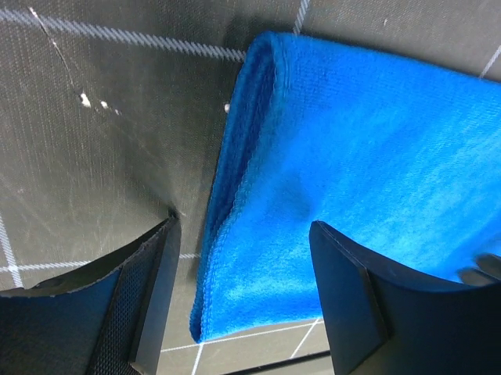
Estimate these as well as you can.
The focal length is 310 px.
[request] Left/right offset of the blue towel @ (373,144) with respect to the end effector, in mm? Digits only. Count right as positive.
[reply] 58
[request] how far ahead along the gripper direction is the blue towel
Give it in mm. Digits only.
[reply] 21
